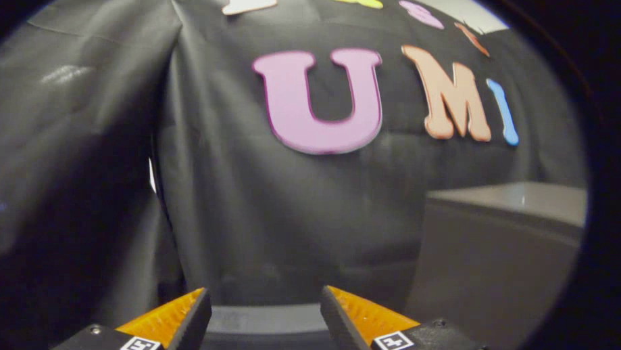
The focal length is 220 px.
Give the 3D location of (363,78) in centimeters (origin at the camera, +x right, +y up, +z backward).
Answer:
(10.2, 19.9, -35.6)

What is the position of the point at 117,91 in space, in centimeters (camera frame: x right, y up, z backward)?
(-28.0, 16.7, -21.9)

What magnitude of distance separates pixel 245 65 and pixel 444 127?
1.251ft

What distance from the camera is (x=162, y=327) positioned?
6.2cm

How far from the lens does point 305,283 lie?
31.6cm

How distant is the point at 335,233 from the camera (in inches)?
13.15

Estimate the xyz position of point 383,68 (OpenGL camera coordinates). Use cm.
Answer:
(14.7, 23.3, -36.1)

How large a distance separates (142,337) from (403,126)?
429 millimetres

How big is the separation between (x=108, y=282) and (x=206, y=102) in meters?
0.379

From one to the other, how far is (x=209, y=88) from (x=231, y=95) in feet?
0.149

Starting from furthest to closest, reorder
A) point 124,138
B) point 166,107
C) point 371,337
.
point 166,107, point 124,138, point 371,337

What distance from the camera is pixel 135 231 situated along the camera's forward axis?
0.253 m

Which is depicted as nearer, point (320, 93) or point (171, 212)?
point (171, 212)

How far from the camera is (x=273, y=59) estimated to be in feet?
1.139

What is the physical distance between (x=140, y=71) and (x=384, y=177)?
0.466 meters

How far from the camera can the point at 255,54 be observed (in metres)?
0.349

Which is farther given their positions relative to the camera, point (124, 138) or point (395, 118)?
point (395, 118)

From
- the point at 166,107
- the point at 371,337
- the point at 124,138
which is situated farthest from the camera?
the point at 166,107

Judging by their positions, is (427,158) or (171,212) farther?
(427,158)

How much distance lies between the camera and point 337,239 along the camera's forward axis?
333mm

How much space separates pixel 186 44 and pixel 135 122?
0.721 ft

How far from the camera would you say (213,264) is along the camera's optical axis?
0.294 meters

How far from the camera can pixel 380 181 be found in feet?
1.152
